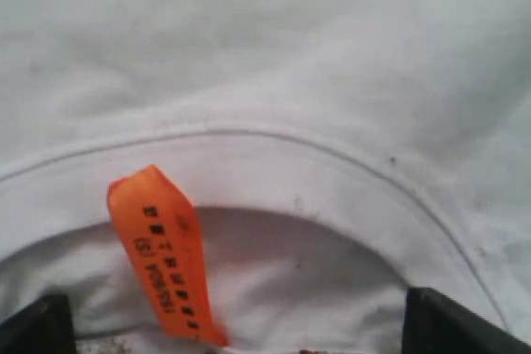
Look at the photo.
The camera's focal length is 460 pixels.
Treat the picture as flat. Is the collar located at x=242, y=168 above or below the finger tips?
Above.
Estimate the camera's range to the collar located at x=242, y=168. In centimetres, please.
About 11.1 centimetres.
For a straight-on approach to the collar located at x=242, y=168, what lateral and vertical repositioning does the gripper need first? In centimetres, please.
0.1 centimetres right, 4.1 centimetres up.
